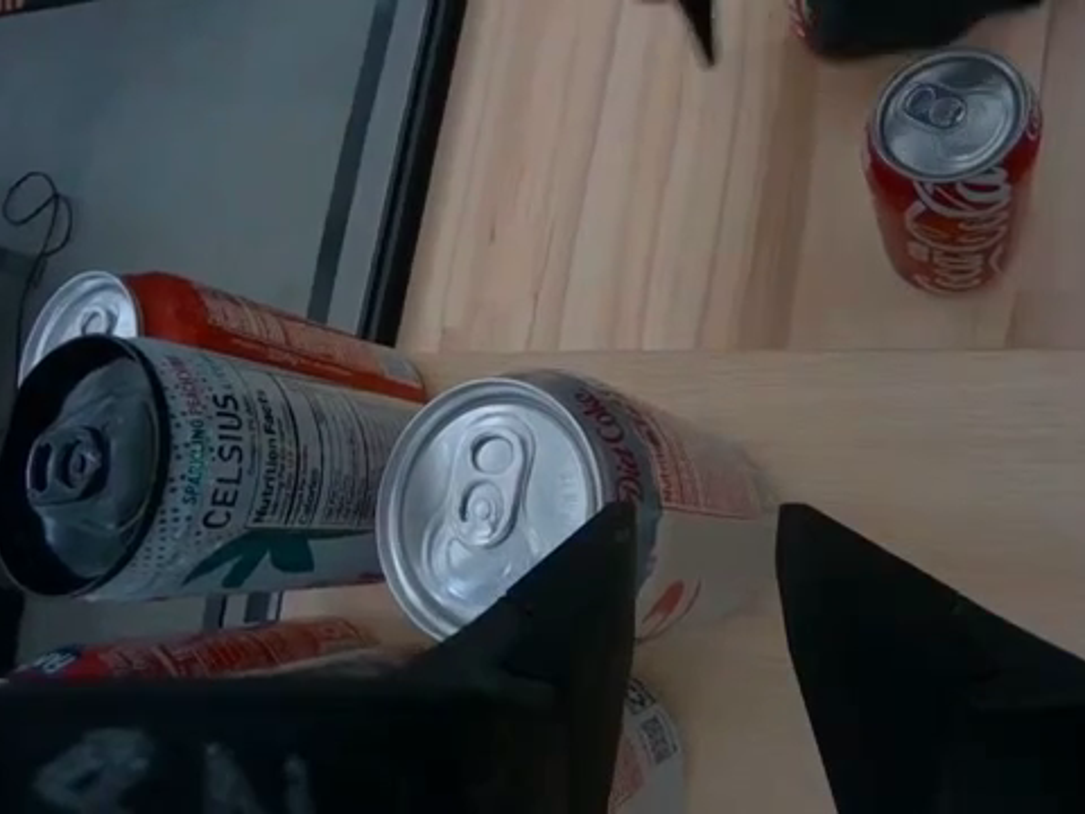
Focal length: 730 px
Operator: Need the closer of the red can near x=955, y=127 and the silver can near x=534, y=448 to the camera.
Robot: silver can
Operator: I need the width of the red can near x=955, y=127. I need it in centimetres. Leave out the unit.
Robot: 6.6
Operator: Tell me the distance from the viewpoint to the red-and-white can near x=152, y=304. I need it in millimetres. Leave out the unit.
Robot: 203
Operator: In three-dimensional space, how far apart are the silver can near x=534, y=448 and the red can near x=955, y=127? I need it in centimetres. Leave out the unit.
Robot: 21.2
